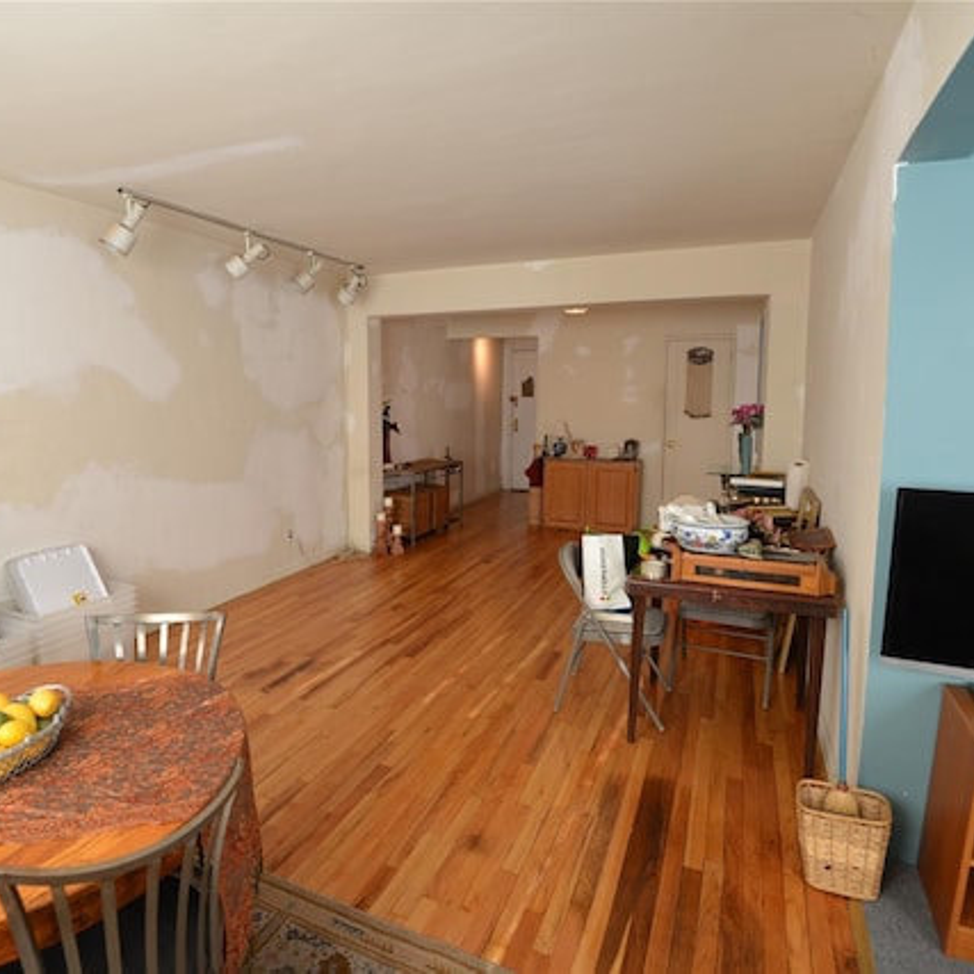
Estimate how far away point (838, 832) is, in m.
2.098
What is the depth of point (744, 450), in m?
5.039
